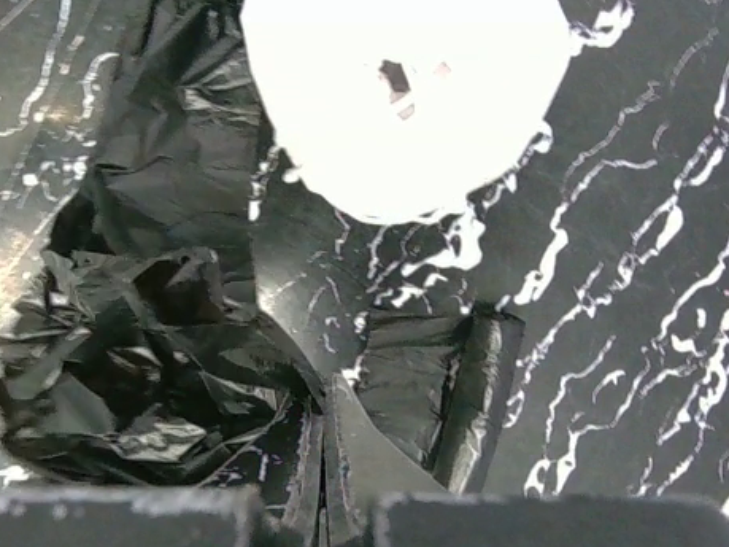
* **the spot at pixel 675,29 range from camera:** 14.9 inches.
* **estimated depth of the spot at pixel 353,183:** 11.6 inches.
* **estimated depth of the spot at pixel 726,70:** 15.2 inches.
